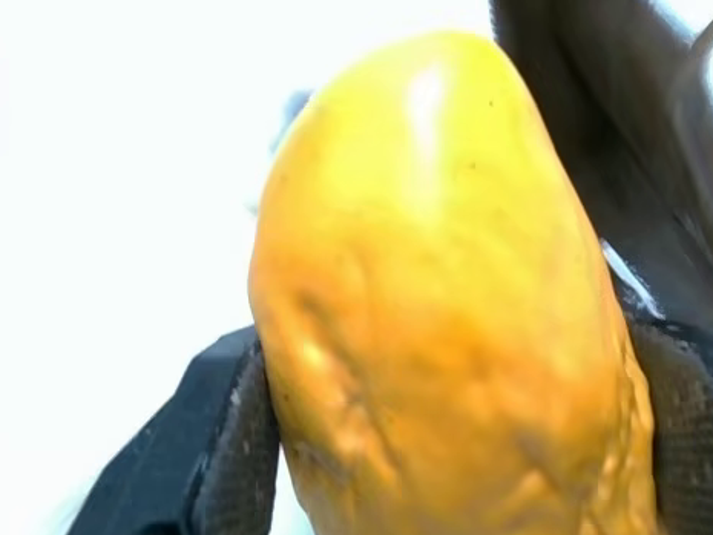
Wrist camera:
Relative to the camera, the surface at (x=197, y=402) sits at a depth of 7.3 cm.
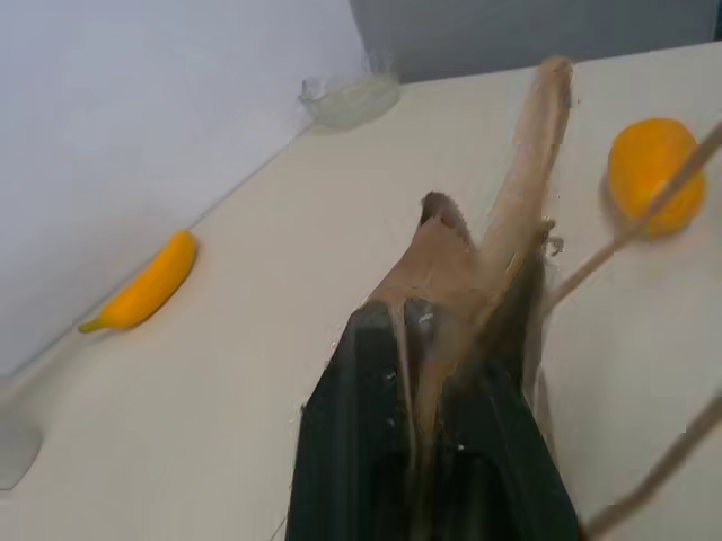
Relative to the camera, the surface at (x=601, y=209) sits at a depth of 34.3 cm.
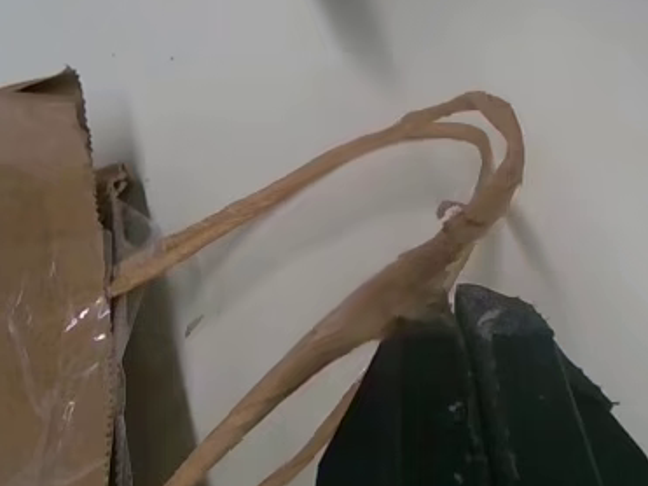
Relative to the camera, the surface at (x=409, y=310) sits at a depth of 8.7 cm.
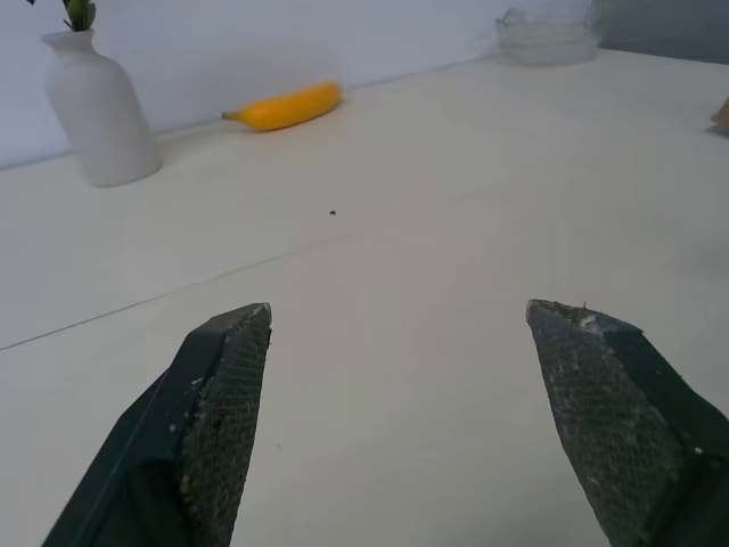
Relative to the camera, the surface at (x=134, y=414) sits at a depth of 6.4 cm.
